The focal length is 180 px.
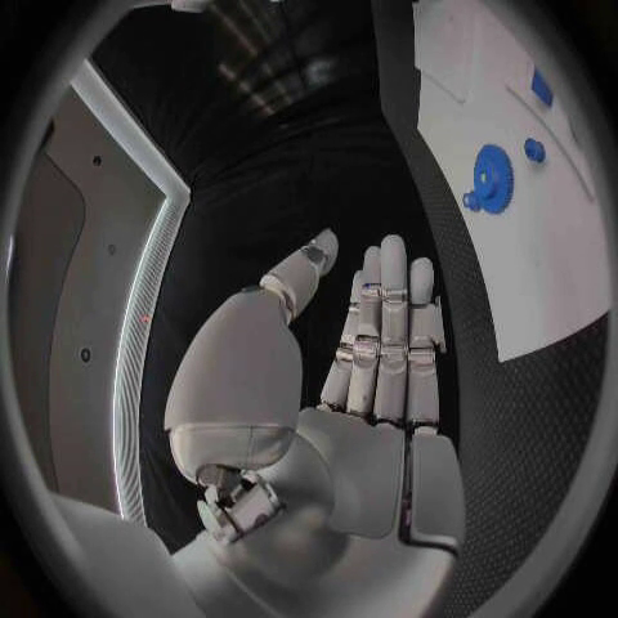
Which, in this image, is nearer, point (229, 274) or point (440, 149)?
point (440, 149)

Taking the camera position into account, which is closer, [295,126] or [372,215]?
[372,215]

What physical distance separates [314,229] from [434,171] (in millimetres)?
563

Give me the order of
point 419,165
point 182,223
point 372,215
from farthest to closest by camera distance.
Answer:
point 182,223
point 372,215
point 419,165

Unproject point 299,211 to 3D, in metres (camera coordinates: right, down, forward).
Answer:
(-0.058, -0.386, 0.813)

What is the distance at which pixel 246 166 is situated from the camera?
112.8 cm

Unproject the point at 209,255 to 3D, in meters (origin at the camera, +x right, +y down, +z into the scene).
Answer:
(-0.666, -0.285, 1.018)

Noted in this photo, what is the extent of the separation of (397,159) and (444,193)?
2.169 ft

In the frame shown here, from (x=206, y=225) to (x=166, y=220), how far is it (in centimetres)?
66.3

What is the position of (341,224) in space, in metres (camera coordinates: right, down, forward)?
(0.130, -0.289, 0.705)

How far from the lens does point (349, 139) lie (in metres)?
0.82

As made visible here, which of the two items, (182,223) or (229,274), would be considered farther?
(182,223)

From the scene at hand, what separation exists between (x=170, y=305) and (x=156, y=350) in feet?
1.09

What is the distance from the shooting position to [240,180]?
1109 millimetres

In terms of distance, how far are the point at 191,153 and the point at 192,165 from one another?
0.12m

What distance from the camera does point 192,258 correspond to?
1.11 metres

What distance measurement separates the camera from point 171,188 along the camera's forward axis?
1.28 m

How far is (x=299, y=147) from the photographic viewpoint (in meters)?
0.95

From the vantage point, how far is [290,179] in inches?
35.47

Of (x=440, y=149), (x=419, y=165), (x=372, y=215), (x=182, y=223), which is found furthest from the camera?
(x=182, y=223)

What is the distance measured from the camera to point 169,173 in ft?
4.05

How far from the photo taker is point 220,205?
112.6cm

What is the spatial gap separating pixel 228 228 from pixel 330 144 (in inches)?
29.45
